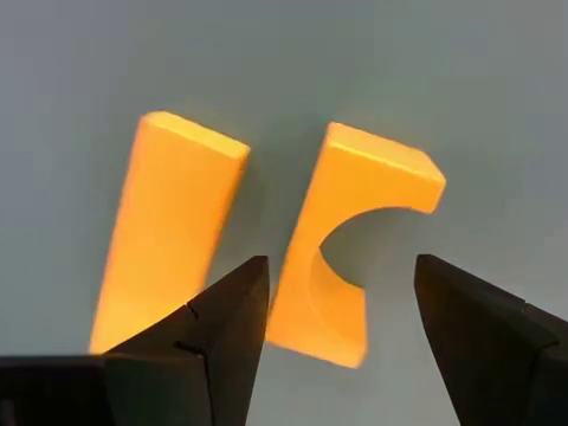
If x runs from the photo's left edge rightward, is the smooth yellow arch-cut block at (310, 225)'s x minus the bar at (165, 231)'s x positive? yes
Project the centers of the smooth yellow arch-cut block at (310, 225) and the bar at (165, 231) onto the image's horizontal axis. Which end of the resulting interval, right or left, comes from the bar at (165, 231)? left
